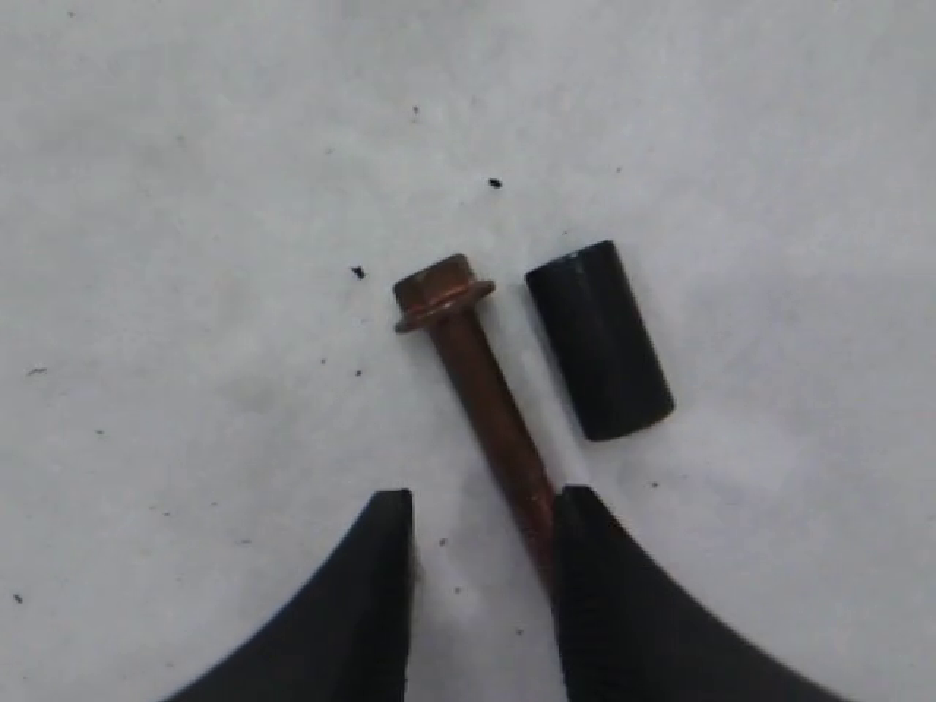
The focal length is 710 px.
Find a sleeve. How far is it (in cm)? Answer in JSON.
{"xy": [601, 338], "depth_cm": 12.8}
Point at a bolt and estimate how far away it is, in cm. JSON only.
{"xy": [468, 364], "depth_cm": 13.0}
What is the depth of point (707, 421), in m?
0.145
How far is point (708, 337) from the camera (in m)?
0.144
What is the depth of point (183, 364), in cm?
14.8
